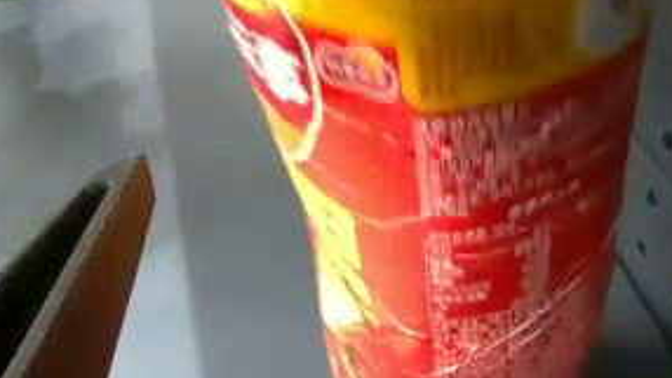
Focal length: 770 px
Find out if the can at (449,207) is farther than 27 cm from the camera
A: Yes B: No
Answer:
B
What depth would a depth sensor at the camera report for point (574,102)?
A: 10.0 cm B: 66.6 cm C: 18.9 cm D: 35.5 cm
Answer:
A
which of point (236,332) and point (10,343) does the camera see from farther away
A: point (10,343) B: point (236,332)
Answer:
B
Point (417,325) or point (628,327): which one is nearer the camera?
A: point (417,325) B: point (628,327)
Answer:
A
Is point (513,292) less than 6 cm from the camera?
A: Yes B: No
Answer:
B
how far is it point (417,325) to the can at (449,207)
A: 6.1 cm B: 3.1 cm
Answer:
B
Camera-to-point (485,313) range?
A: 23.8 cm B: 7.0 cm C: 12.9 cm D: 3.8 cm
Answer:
C
